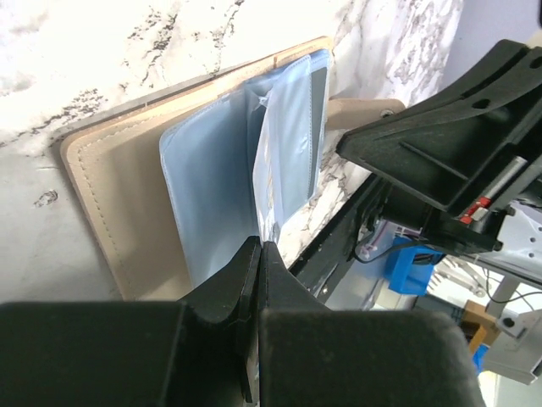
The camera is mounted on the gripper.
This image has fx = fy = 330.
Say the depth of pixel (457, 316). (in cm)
243.0 cm

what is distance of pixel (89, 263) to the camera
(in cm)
11.0 cm

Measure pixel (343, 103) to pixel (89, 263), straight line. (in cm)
17.7 cm

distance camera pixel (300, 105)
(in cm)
16.4 cm

